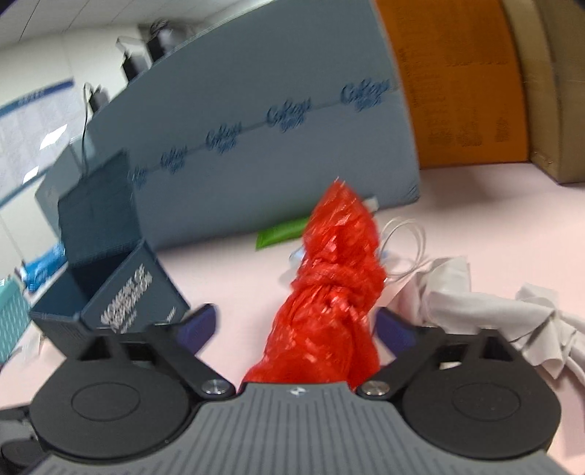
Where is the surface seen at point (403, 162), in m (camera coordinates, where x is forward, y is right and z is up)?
(0.284, 0.124, 0.091)

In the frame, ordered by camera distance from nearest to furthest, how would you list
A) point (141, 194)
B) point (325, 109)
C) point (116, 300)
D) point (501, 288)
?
point (501, 288) → point (116, 300) → point (325, 109) → point (141, 194)

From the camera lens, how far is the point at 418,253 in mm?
236

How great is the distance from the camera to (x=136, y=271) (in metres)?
0.224

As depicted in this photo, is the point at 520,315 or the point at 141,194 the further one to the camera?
the point at 141,194

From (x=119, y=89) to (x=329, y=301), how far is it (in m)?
3.223

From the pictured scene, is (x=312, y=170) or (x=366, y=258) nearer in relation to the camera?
(x=366, y=258)

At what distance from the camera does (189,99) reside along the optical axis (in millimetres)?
289

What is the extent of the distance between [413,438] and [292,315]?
0.314 ft

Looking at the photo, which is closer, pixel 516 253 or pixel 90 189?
pixel 516 253

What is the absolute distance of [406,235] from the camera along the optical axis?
0.267 meters

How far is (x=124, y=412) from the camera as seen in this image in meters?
0.042

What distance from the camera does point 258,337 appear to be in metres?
0.218

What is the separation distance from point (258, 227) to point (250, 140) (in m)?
0.124

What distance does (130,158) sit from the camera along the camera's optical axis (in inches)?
13.94

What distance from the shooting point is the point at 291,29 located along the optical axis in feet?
0.730

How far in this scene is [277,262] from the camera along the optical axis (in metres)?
0.304

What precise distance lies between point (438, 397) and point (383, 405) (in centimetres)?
1.4

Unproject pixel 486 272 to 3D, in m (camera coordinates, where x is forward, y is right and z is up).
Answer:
(0.185, 0.160, -0.026)

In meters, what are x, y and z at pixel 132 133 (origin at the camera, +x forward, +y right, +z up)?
(0.329, -0.243, 0.163)

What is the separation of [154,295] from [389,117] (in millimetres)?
305

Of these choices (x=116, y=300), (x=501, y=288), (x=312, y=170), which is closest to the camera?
(x=501, y=288)

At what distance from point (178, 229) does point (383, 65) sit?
1.234 feet
